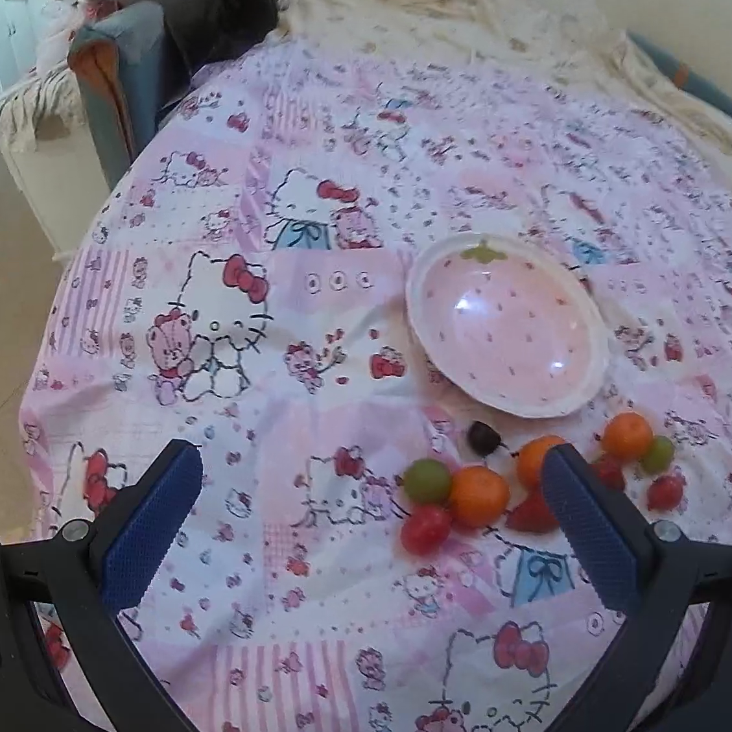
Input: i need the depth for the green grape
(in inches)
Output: 9.6
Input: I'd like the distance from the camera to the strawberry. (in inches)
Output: 9.1
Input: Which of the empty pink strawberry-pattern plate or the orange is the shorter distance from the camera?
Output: orange
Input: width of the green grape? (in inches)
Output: 1.3
